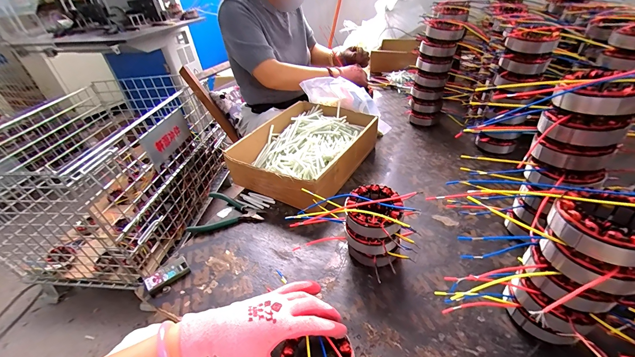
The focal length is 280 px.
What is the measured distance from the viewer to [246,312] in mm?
324

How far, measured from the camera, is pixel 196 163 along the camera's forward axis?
1.211 metres

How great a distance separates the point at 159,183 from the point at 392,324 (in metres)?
0.931

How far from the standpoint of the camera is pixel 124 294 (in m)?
1.081

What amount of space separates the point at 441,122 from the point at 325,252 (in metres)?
0.556

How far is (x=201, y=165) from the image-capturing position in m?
1.251

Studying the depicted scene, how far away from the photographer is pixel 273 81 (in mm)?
891

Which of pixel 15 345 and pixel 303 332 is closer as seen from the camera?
pixel 303 332

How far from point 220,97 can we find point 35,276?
981 mm

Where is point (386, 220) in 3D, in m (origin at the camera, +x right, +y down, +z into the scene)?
(0.096, 0.059, 0.390)

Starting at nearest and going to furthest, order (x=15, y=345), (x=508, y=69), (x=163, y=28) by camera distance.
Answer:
1. (x=508, y=69)
2. (x=15, y=345)
3. (x=163, y=28)

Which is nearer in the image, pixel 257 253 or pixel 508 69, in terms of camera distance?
pixel 257 253

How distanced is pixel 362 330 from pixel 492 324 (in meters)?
0.174

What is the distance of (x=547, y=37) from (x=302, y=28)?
73.8cm

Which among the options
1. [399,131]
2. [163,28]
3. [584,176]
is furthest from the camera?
[163,28]

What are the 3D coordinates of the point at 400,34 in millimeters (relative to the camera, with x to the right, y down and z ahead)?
(392, -681, 1316)

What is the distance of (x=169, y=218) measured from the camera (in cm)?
108.9

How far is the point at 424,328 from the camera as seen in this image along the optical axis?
1.238ft

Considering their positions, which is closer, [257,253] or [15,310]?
[257,253]

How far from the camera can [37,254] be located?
1.018m

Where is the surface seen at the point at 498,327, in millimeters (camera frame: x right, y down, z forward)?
(241, 199, 372)

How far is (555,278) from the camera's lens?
0.304 m

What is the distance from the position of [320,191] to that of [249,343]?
0.949ft
